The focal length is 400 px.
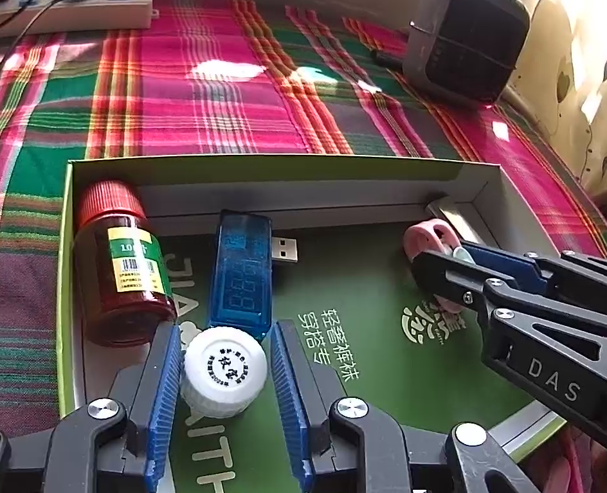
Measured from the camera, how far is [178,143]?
0.20 metres

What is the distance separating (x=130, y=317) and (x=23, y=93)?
18.8cm

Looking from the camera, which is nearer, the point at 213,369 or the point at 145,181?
the point at 213,369

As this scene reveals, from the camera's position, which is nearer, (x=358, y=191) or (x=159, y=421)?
(x=159, y=421)

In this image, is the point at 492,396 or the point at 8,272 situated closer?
the point at 8,272

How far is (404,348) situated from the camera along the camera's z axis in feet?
0.55

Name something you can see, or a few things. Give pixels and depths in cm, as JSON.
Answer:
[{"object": "power strip", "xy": [24, 15], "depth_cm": 22.3}, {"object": "blue USB meter", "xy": [241, 272], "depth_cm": 14.3}, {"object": "brown pill bottle", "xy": [121, 262], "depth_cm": 11.2}, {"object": "checked tablecloth", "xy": [198, 95], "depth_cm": 23.2}, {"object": "box", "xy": [275, 167], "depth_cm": 16.6}, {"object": "small heater", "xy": [468, 34], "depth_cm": 30.3}]

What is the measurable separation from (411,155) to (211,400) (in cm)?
22.1

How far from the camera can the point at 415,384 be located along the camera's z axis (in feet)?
0.51

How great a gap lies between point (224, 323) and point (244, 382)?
2.4cm

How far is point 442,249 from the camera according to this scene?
0.597ft

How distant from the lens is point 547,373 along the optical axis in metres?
0.10

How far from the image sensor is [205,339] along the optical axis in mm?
119

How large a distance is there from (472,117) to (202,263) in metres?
0.33

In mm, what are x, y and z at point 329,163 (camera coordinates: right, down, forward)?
(12, -37, 176)

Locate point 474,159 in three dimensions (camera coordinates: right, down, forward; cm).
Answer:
(14.5, -6.9, 30.3)

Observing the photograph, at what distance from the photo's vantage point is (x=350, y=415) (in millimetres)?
79

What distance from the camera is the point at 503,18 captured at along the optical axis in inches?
11.42
